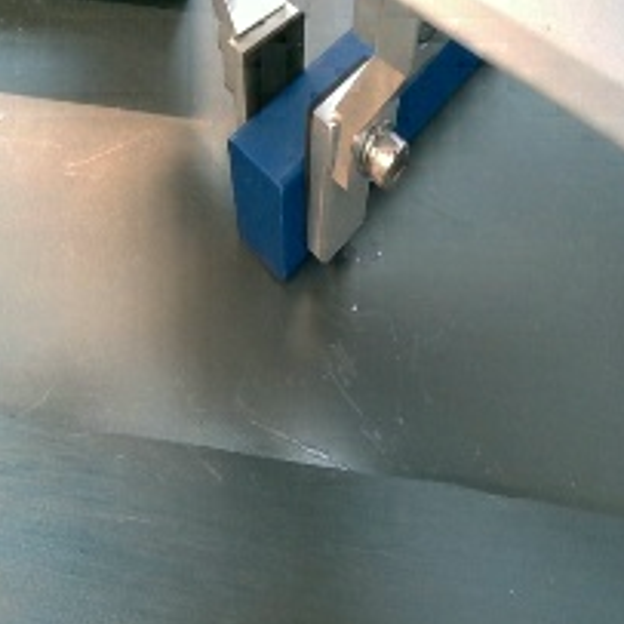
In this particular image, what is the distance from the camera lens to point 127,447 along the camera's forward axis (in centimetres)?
11.1

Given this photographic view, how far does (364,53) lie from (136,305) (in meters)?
0.09

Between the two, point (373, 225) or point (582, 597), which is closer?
point (582, 597)

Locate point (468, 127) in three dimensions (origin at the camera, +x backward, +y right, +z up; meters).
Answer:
(-0.179, 0.058, 0.051)

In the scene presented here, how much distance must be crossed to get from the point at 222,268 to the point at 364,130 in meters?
0.06

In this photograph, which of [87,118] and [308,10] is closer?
[87,118]

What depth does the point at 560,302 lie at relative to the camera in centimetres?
15.5

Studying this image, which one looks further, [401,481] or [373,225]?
[373,225]

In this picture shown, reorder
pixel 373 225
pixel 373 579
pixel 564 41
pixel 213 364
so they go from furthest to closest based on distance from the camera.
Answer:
pixel 373 225
pixel 213 364
pixel 373 579
pixel 564 41

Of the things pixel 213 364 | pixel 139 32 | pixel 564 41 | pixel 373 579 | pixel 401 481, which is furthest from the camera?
pixel 139 32

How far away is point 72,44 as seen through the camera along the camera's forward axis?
17.6 cm

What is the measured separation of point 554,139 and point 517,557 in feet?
0.41

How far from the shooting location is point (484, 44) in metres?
0.07

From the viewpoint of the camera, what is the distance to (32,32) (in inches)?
6.98

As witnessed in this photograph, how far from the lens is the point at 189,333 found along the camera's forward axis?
0.14 metres

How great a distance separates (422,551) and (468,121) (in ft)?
0.41

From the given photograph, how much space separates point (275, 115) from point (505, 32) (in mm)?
72

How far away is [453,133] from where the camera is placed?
17.7 cm

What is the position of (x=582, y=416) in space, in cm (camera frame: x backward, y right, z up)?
(-14.2, 7.7, -2.2)

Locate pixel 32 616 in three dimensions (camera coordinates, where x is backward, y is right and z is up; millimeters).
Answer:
(-75, -45, -37)

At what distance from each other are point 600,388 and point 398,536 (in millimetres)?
81

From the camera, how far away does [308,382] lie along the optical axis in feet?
0.45

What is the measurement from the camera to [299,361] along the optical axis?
14.0 centimetres
